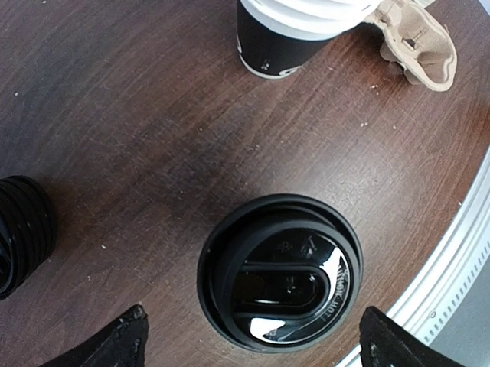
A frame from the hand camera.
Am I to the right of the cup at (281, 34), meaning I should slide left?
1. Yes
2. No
2
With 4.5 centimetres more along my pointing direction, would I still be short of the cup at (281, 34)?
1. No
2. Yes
2
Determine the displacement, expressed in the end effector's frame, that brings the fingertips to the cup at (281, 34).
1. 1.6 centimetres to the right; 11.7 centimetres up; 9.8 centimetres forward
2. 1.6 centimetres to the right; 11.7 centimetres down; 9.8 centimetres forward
1
